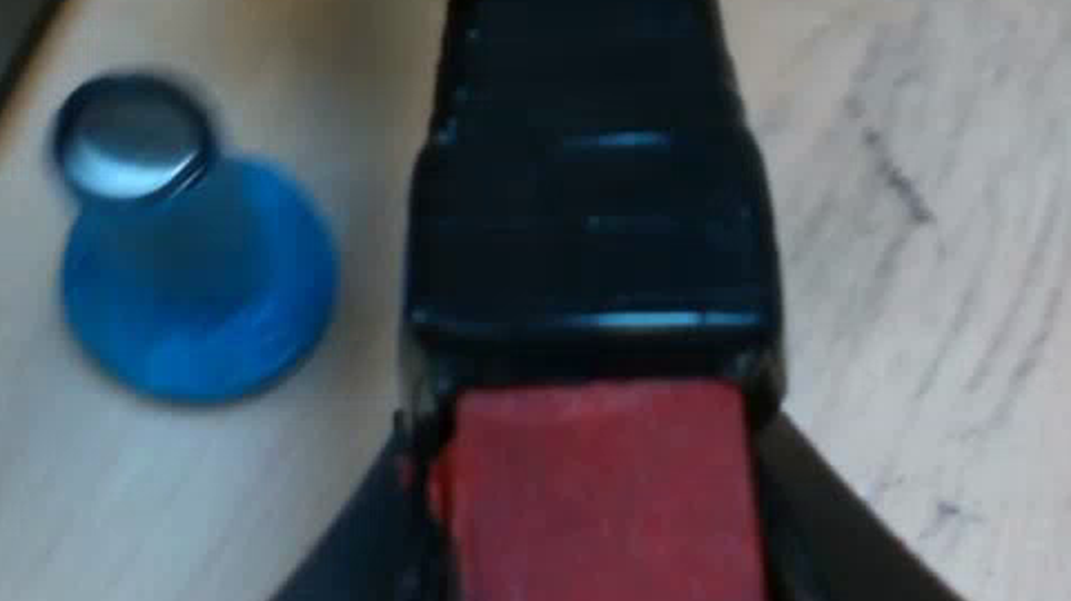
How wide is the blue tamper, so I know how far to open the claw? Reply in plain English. About 0.048 meters across.
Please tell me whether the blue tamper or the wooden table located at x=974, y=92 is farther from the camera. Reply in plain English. I think the wooden table.
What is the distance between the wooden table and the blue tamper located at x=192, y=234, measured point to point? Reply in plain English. Close to 0.172 meters.
